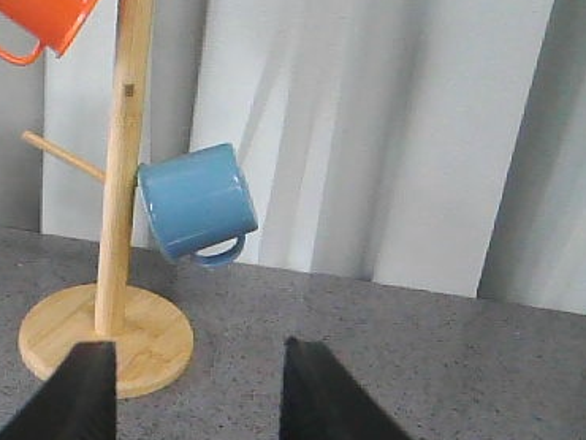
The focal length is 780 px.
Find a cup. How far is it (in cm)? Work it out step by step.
Location: (197, 200)
Endpoints: (150, 223), (249, 196)
Span in the image = sqrt((249 - 150)^2 + (223 - 196)^2) = 103 px
Physical span: about 7.0 cm
Distance from the camera = focal length * physical span / span in the image = 780 * 7.0 / 103 = 53.0 cm
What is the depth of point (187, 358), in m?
0.58
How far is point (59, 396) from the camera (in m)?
0.09
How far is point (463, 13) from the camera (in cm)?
60.9
